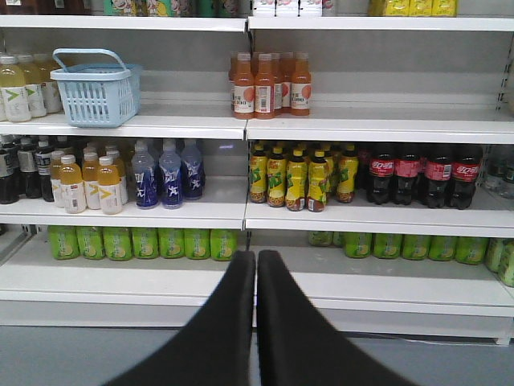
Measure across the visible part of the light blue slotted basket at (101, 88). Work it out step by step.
True size ≈ 21.1 cm
Endpoints: (58, 88), (140, 88)
Apparent size = 140 − 58 = 82 px
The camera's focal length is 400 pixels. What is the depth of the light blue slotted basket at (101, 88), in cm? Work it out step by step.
Distance from the camera = focal length × true size ÷ apparent size = 400 × 21.1 ÷ 82 = 102.9 cm
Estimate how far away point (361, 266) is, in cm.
146.1
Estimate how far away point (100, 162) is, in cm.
111.9
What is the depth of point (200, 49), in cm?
128.2
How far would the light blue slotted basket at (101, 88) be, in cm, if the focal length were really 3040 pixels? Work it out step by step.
Distance from the camera = focal length × true size ÷ apparent size = 3040 × 21.1 ÷ 82 = 782.2 cm
